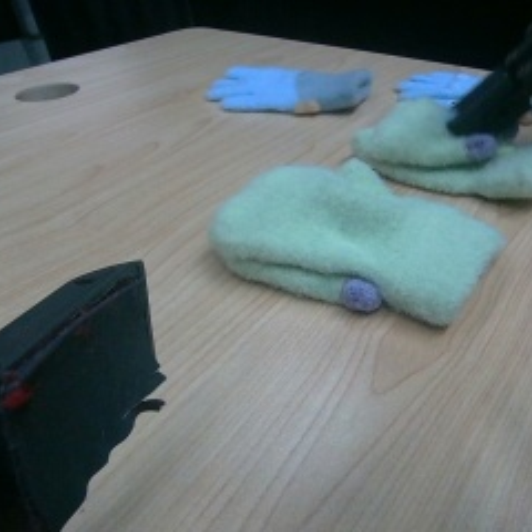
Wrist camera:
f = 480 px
[request] which is nearer, the light blue glove at 256,89 or the pale green mitten at 357,247
[reply] The pale green mitten.
[request] In the real world, how long is the pale green mitten at 357,247?
[reply] 0.106 m.
